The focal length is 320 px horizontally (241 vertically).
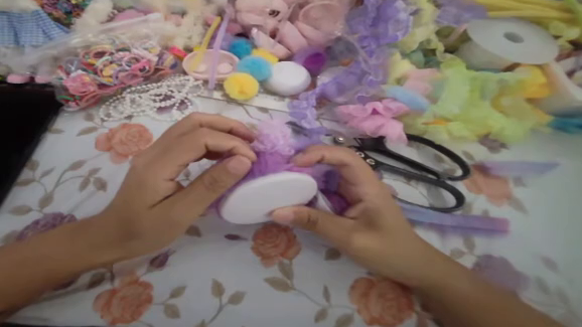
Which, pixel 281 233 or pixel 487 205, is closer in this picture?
pixel 281 233

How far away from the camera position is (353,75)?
1.082 feet

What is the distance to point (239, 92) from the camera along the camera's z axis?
0.996 feet

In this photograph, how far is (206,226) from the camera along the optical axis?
0.860 feet

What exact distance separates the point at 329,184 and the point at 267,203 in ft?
0.166

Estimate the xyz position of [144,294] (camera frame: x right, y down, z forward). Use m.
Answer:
(-0.107, 0.123, 0.238)

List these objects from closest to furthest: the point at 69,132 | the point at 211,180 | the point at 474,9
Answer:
the point at 211,180 < the point at 69,132 < the point at 474,9

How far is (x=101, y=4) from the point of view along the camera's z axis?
251 mm

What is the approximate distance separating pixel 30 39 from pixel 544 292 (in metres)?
0.515

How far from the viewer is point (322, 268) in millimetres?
274

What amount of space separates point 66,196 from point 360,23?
0.334 meters

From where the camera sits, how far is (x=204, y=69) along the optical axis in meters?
0.321

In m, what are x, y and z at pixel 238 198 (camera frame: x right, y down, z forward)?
(-0.033, 0.028, 0.200)

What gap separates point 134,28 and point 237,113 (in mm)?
148

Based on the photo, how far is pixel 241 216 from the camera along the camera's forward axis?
0.215 meters

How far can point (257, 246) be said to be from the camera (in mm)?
267

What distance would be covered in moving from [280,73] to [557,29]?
0.954 feet

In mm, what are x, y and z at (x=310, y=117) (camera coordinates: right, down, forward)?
(17, -57, 299)

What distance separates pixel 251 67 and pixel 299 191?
183 mm

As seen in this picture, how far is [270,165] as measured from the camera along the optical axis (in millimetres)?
190

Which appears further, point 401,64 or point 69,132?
point 401,64

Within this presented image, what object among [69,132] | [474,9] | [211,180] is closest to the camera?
[211,180]
